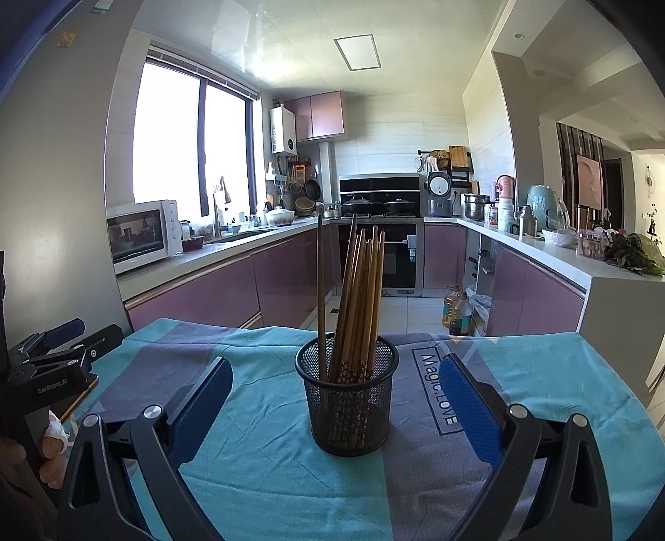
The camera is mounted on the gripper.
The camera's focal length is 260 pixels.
Operator: Estimate how far from the lens the white microwave is. [meters] Format: JSON
Robot: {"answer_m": 0.758}
Operator: The cloth-covered table at pixel (x=266, y=465) closer than pixel (x=238, y=321)? Format: JSON
Robot: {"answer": true}
Operator: How distant is pixel (x=157, y=292) from pixel (x=519, y=176)? [meters] Format: JSON
Robot: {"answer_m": 2.101}
Operator: Pixel (x=165, y=303) or pixel (x=275, y=182): which one is nearer the camera? Format: JSON
Robot: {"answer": "pixel (x=165, y=303)"}
